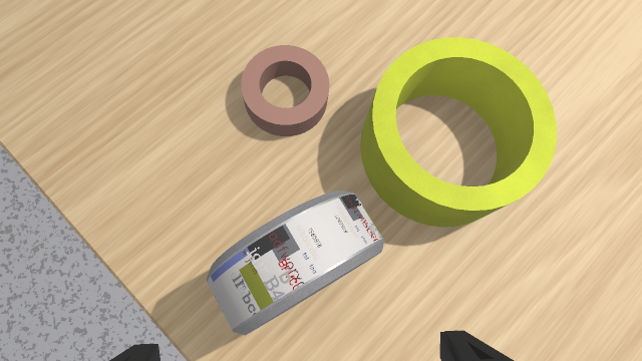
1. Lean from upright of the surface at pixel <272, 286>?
Approximately 69 deg.
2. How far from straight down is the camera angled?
Approximately 16 deg.
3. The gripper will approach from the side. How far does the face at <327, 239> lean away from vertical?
Approximately 71 deg.
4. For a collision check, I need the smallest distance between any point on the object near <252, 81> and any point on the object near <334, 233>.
Approximately 5.6 centimetres.
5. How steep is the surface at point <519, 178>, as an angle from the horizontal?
Approximately 0 deg.
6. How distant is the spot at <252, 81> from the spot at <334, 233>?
Approximately 12.8 centimetres.
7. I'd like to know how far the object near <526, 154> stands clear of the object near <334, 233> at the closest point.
Approximately 2.4 centimetres.
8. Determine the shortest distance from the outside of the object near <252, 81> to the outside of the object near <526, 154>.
Approximately 2.6 centimetres.
